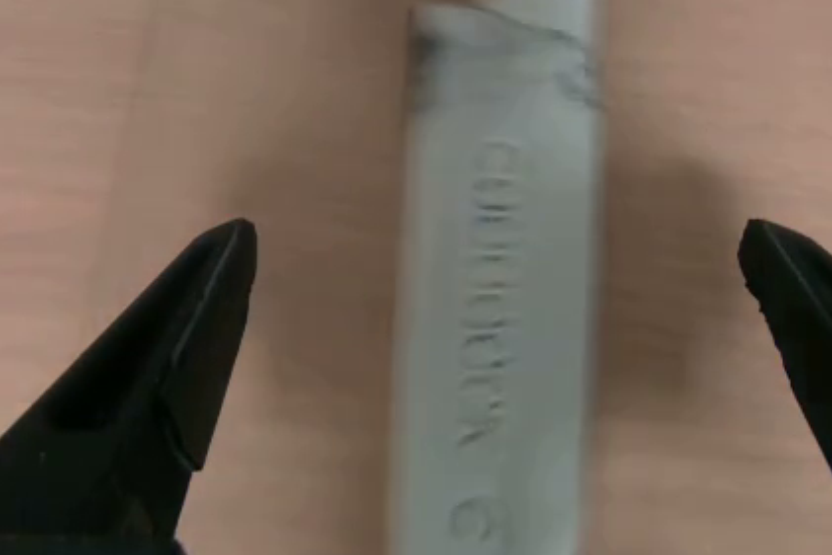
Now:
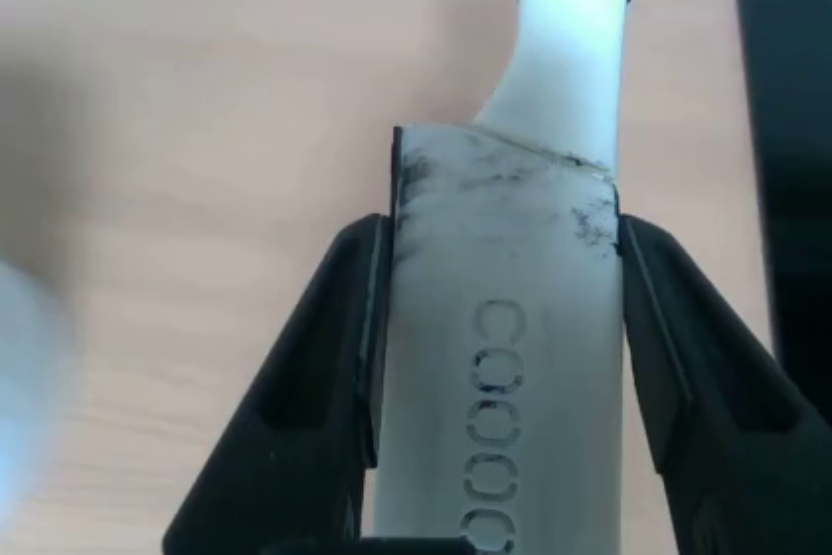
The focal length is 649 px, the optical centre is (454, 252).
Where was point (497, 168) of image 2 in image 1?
moved
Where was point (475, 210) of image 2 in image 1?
moved
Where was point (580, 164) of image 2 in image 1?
moved
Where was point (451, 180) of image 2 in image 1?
moved
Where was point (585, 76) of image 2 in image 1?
moved
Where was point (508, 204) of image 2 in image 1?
moved
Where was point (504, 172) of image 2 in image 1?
moved
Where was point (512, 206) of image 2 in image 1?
moved
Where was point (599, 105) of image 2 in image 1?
moved
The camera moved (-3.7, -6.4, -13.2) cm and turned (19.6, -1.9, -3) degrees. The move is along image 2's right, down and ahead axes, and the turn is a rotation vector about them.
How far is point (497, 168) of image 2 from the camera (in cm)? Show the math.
In image 1: it moved, so can't triangulate
Depth by eye ≈ 12.8 cm
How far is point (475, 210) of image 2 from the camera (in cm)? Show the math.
In image 1: it moved, so can't triangulate
Depth by eye ≈ 12.5 cm
